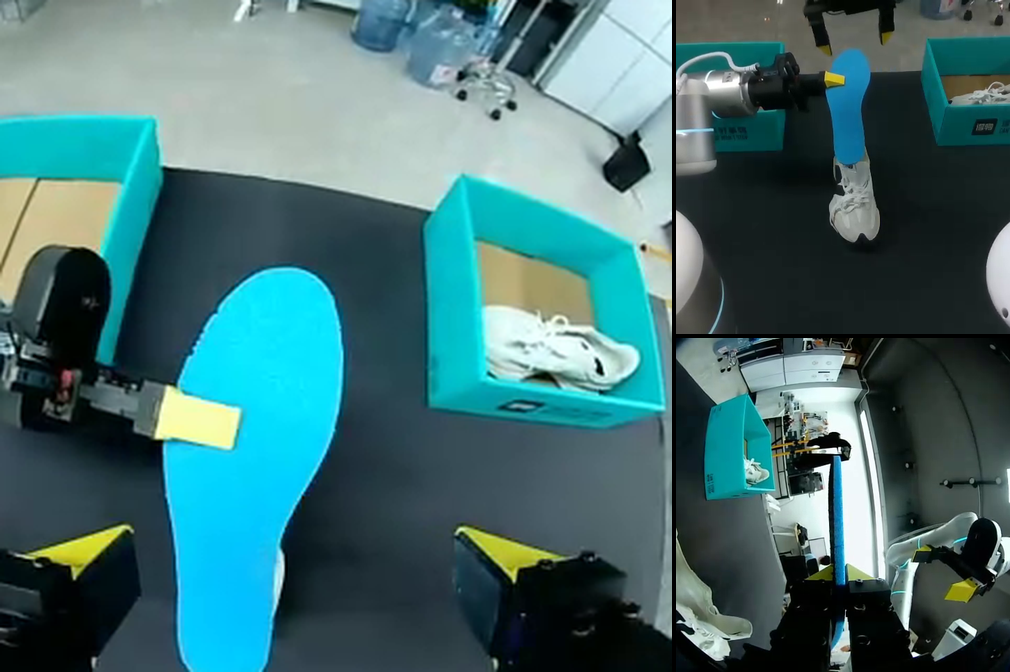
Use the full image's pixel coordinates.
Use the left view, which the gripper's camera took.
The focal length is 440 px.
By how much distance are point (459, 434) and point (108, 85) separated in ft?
6.903

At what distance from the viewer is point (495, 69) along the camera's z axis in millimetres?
2055

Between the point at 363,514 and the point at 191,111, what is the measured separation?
1.789 meters

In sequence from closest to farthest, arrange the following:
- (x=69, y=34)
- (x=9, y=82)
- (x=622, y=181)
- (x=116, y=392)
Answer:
(x=116, y=392) → (x=9, y=82) → (x=69, y=34) → (x=622, y=181)

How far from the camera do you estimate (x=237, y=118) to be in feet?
5.595

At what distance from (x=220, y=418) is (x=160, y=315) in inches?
14.70

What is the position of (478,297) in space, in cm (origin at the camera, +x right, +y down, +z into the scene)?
(16.6, -4.6, 49.6)

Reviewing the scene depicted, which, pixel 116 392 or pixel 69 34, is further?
pixel 69 34

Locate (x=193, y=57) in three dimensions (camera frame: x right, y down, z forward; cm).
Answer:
(-66.8, -141.8, 180.6)

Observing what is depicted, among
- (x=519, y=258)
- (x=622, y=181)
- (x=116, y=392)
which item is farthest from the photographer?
(x=622, y=181)

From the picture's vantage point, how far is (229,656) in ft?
0.713

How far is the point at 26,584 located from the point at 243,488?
165 mm

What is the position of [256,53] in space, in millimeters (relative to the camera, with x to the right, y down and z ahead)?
(-369, -1466, 1903)

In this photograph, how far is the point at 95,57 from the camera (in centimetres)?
169.3

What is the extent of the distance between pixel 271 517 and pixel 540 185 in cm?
231.6

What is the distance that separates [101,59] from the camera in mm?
1694

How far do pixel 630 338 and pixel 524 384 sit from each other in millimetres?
333

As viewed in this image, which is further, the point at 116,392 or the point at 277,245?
the point at 277,245

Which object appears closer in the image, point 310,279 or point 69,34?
point 310,279

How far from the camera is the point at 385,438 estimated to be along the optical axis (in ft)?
1.824

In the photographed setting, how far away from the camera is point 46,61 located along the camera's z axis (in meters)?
1.631

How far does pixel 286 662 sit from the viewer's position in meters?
0.424

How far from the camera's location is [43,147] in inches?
19.63
